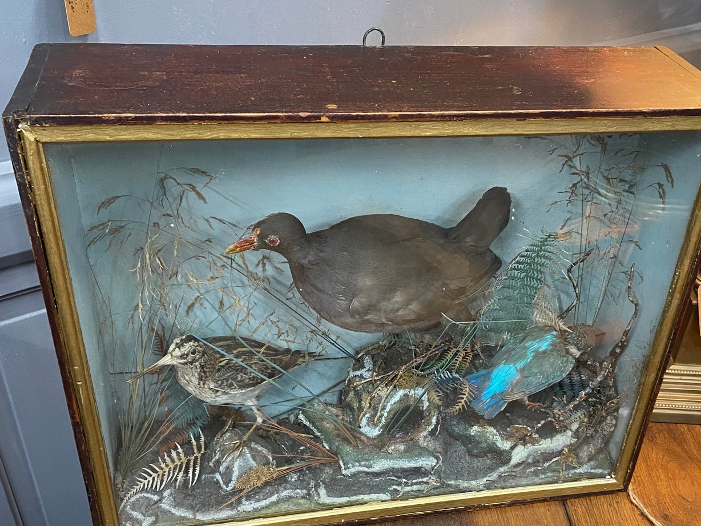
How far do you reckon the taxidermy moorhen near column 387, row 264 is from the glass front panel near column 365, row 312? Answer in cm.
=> roughly 5.5 cm
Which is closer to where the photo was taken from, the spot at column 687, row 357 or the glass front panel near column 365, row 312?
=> the glass front panel near column 365, row 312
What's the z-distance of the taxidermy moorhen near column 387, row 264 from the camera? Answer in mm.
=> roughly 1100 mm
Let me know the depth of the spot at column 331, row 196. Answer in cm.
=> roughly 105.2 cm
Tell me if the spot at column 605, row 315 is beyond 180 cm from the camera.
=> no
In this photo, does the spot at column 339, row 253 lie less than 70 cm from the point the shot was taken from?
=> no
